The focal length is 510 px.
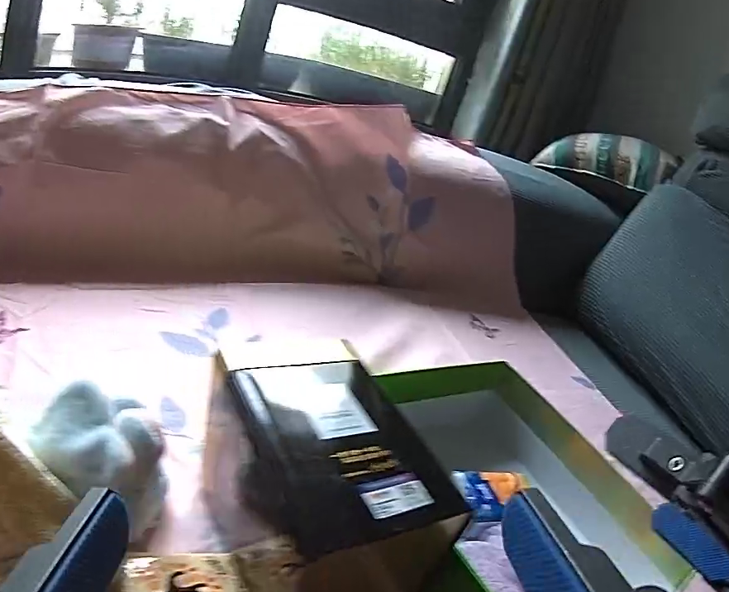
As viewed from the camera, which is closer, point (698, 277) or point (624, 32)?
point (698, 277)

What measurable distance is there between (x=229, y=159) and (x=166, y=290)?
0.182m

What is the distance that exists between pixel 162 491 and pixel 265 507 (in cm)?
10.9

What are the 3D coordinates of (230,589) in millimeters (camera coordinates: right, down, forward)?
(-71, 157, 232)

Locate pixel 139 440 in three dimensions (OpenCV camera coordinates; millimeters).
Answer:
(-117, 73, 237)

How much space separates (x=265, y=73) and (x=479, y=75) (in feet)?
1.944

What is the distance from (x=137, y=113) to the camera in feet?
1.801

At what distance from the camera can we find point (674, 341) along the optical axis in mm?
697

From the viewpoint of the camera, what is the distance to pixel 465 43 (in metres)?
1.366

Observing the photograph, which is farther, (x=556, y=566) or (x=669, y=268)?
(x=669, y=268)

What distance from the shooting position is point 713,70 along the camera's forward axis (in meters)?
0.986

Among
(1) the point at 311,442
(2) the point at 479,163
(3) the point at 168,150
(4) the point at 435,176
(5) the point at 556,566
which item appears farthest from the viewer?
(2) the point at 479,163

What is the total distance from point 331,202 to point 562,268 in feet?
1.491

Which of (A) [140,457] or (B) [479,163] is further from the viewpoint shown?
(B) [479,163]

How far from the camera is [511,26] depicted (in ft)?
3.808

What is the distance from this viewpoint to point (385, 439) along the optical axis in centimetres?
24.0

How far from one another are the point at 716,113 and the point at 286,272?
0.950m

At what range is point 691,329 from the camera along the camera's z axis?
688mm

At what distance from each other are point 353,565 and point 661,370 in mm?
702

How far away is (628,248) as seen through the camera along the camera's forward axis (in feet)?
2.731

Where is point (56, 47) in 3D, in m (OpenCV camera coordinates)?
(-0.738, -0.648, 0.983)

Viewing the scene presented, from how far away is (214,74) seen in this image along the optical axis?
116.6 cm

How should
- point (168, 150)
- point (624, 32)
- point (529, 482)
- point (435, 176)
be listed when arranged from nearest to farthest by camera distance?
point (529, 482) < point (168, 150) < point (435, 176) < point (624, 32)
